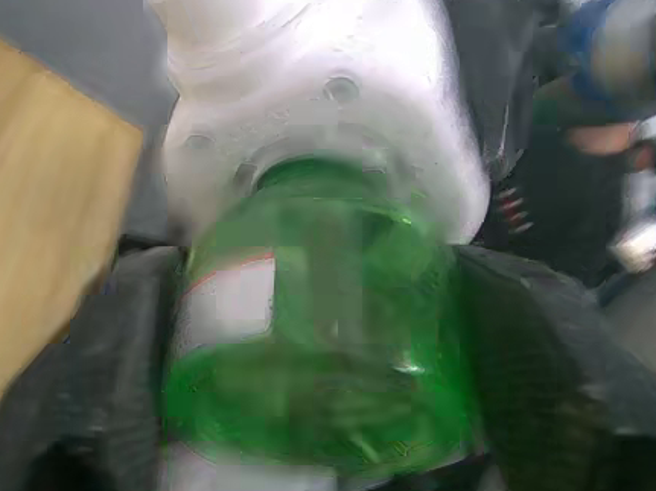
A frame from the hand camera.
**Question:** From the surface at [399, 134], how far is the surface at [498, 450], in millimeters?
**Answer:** 47 millimeters.

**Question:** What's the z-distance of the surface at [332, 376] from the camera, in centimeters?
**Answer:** 7.2 centimeters.

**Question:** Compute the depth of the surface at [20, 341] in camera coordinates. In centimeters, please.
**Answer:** 32.2 centimeters.

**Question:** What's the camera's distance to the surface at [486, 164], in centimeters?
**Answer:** 10.7 centimeters.

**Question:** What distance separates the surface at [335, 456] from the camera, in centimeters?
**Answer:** 8.5 centimeters.

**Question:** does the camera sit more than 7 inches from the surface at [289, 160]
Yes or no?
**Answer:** No.

